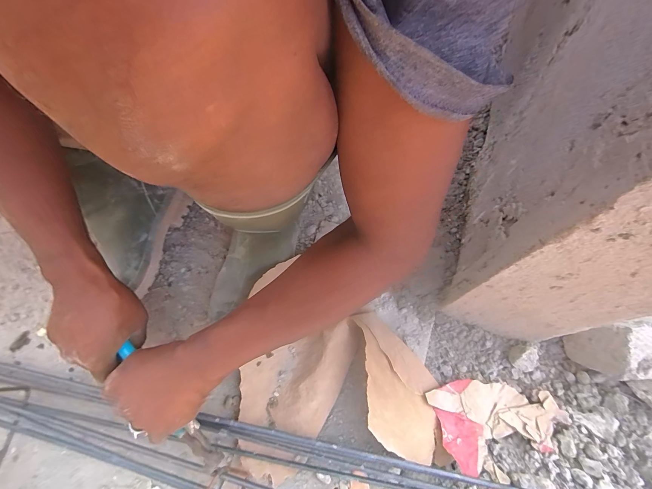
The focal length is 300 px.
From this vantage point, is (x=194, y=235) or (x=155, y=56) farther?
(x=194, y=235)

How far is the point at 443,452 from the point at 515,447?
0.108m

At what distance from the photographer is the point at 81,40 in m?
0.067

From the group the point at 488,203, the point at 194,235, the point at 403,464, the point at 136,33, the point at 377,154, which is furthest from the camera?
the point at 194,235

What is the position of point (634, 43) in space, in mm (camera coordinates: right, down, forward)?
(206, -134, 199)

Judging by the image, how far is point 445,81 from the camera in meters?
0.118

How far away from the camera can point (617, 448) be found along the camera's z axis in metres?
0.372

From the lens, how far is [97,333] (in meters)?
0.302

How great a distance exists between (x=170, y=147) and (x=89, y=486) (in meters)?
0.519

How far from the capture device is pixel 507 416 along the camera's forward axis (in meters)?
0.398

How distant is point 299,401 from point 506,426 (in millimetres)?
276

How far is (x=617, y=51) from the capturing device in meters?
0.215

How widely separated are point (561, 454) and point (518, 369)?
4.11 inches

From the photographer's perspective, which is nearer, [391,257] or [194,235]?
[391,257]

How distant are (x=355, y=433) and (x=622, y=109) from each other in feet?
1.386

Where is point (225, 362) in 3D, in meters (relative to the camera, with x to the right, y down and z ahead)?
(-0.099, 0.116, 0.293)

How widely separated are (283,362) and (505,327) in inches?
12.38

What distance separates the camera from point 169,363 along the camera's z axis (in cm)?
29.7

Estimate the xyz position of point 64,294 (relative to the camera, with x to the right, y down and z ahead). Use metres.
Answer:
(-0.265, 0.051, 0.302)

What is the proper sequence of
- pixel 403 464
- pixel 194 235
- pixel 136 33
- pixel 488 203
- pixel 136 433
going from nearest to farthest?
pixel 136 33 < pixel 136 433 < pixel 403 464 < pixel 488 203 < pixel 194 235

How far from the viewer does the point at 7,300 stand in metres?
0.462

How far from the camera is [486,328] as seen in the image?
441 mm

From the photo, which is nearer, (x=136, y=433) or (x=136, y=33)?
(x=136, y=33)
